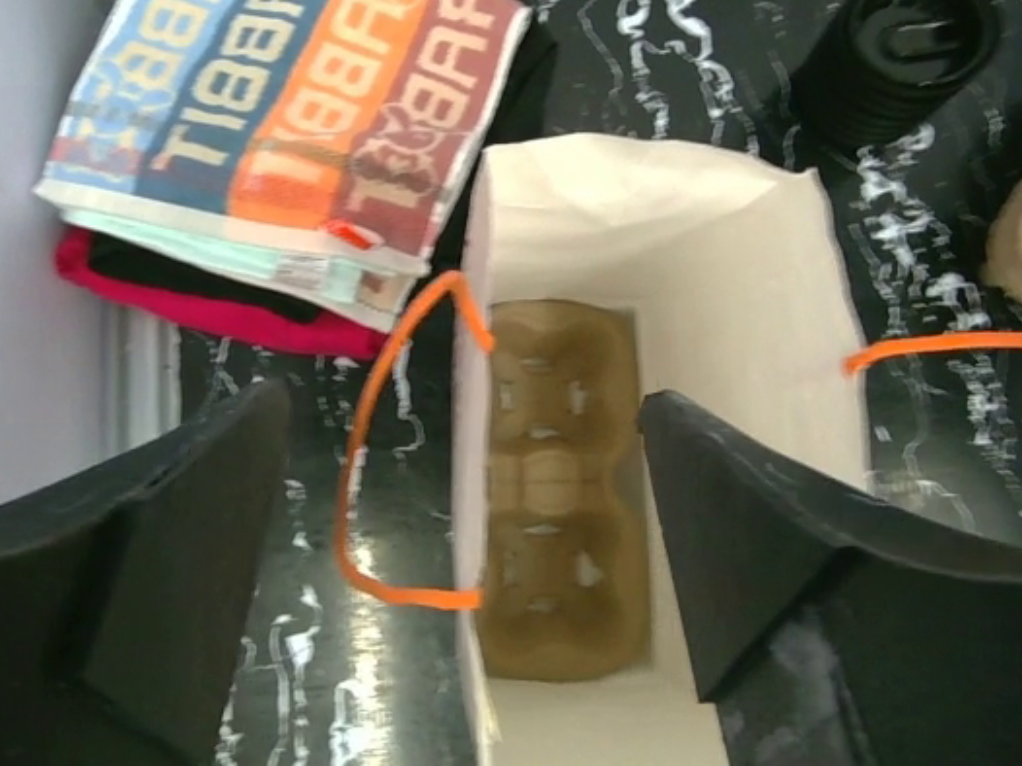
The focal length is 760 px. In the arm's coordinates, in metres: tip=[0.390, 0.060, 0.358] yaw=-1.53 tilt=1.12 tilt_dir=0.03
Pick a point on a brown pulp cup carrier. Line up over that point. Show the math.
Brown pulp cup carrier: at (562, 619)
Where the gripper would land: (459, 474)
Offset right in the picture ≈ 0.061 m
Offset up in the picture ≈ -0.084 m
Picture right, in the arm's axes = (cos(yaw), sin(yaw)) = (cos(-1.53), sin(-1.53)) = (0.041, -0.999)
Picture up, in the arm's axes = (-sin(yaw), cos(yaw)) = (0.999, 0.041)
Move = offset right × picture right + offset up × picture up = 0.061 × (0.041, -0.999) + (-0.084) × (0.999, 0.041) = (-0.081, -0.064) m
New position = tip + move = (0.390, 0.060) + (-0.081, -0.064) = (0.309, -0.004) m
Length of the move = √((-0.081)² + (-0.064)²) = 0.103 m
Lined up already (within 0.02 m)? 0.103 ≥ 0.02, so no
